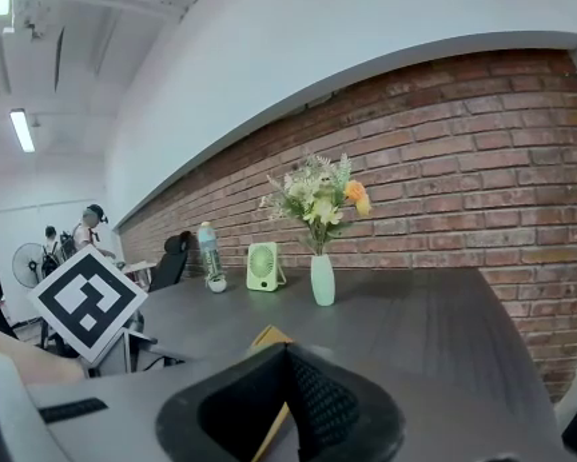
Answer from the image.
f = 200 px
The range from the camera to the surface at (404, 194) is 61 centimeters.
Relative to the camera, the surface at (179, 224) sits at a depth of 160 centimeters.
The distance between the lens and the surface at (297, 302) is 52 centimeters.
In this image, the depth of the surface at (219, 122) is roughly 92 centimeters.
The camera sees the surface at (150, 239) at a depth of 218 centimeters.
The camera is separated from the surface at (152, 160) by 150 centimeters.
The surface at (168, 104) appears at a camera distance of 125 centimeters.
